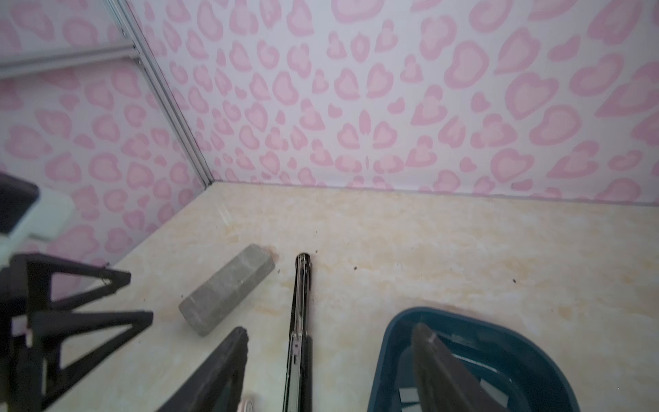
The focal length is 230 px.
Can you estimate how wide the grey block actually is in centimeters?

about 6.8 cm

